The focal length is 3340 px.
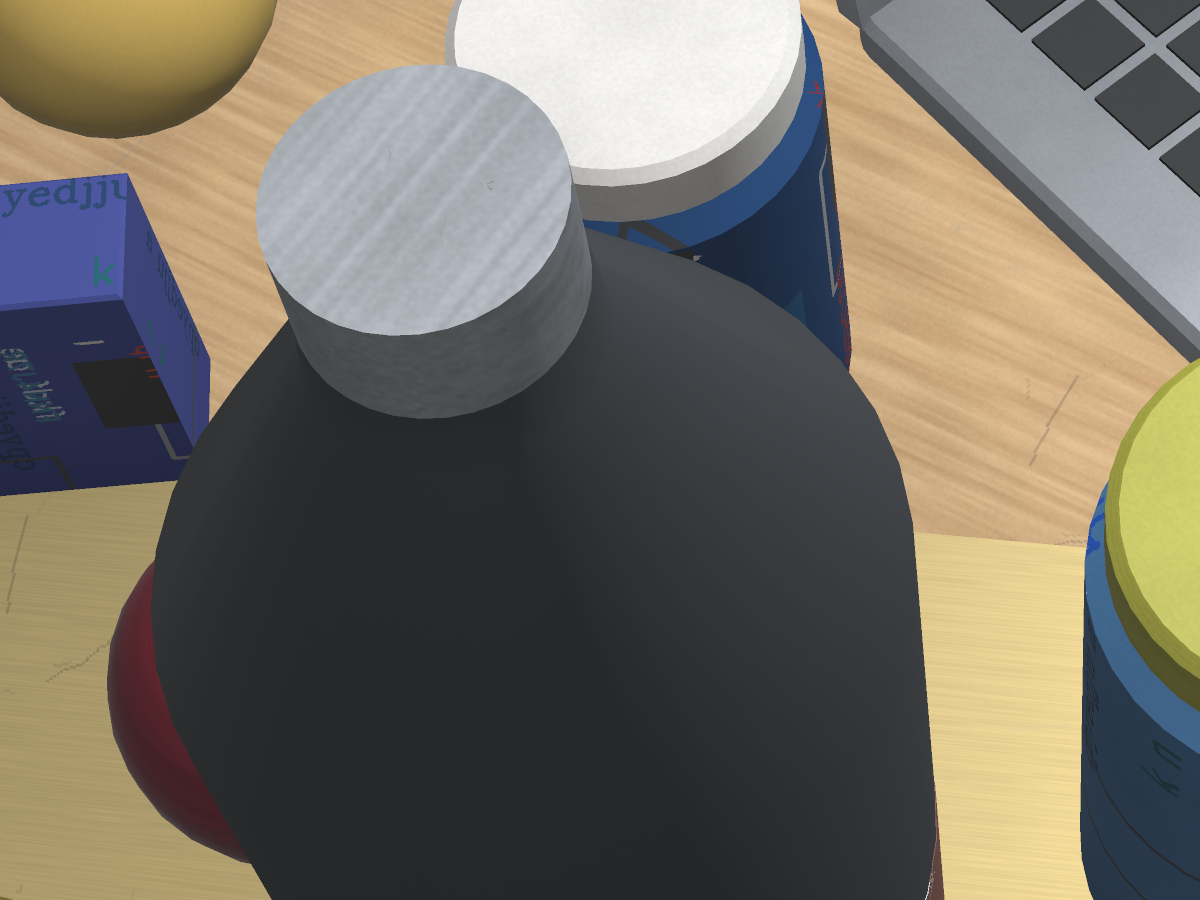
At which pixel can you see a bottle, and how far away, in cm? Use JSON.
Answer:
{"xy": [536, 550], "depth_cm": 33.4}

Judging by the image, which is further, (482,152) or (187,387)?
(187,387)

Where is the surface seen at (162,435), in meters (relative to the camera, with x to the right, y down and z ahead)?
(-0.084, -0.003, 0.644)

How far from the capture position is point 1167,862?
53.3cm

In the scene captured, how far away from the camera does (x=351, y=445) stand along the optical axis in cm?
33.0

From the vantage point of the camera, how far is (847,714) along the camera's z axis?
1.195 ft

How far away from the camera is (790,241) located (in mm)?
580

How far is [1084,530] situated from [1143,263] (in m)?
0.054

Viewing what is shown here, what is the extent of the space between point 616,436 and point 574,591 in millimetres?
17

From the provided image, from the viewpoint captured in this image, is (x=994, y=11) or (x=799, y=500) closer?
(x=799, y=500)

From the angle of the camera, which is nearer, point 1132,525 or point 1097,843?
point 1132,525

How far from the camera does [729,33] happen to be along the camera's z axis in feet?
1.824

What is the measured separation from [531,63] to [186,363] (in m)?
0.124

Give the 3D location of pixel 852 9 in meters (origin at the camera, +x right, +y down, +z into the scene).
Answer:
(0.051, -0.090, 0.681)

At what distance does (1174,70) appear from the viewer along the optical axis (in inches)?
26.21

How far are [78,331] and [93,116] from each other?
2.94 inches

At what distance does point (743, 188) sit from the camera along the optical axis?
56.1 centimetres

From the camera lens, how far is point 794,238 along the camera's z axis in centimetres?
58.0
